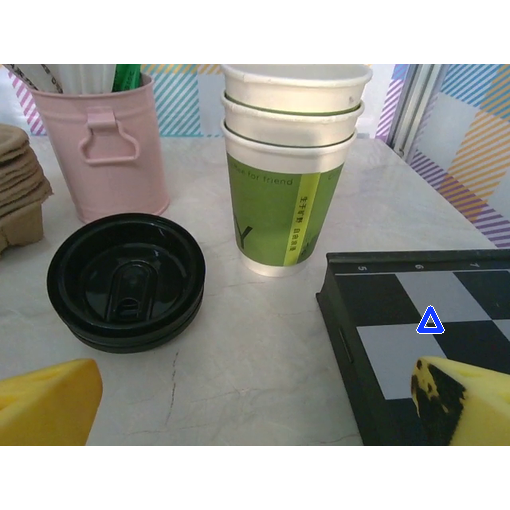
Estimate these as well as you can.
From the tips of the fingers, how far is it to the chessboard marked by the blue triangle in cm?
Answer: 12.7 cm
